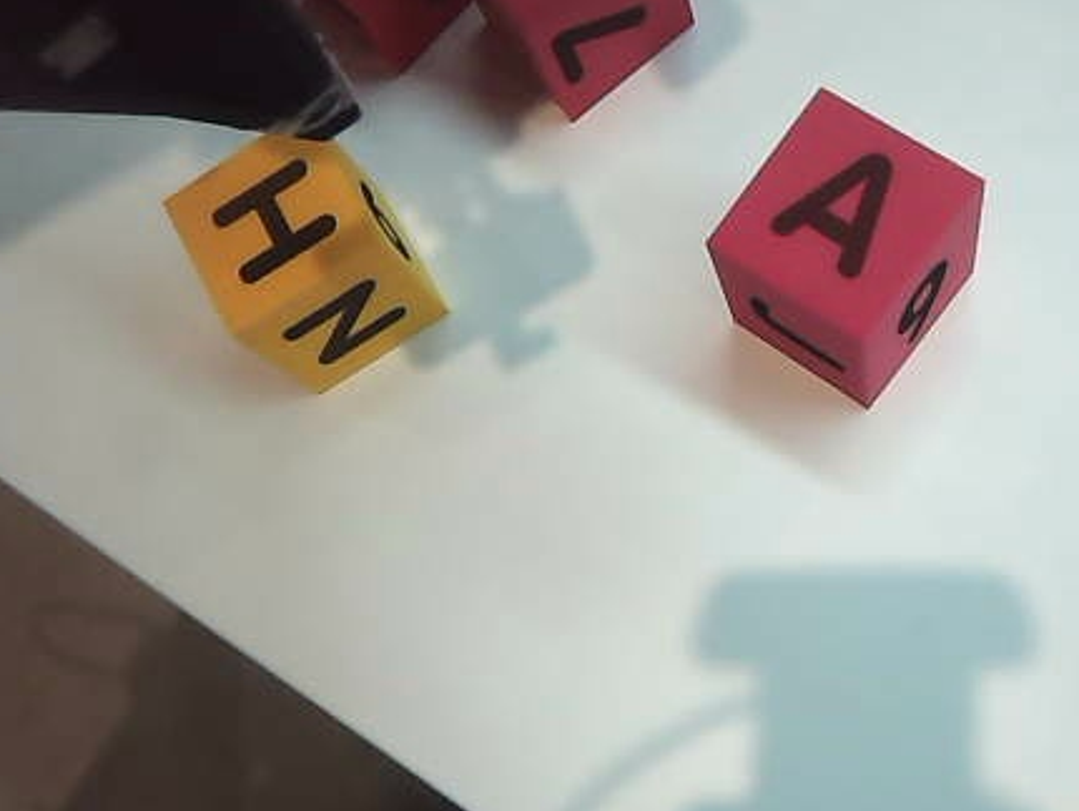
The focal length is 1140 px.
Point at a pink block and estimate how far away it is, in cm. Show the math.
Pixel: (846, 247)
Edge pixels: (777, 347), (917, 144)
Size in the image = √((917 − 777)² + (347 − 144)²) = 247 px
Real size ≈ 6.4 cm
Distance = focal length × real size / size in the image = 1140 × 6.4 / 247 = 29.5 cm
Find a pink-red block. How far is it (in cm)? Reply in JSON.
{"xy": [422, 16], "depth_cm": 36.6}
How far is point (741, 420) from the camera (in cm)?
33.5
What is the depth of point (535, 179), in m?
0.363
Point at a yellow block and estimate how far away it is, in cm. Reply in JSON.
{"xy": [304, 259], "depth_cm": 31.4}
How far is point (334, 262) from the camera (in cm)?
31.2
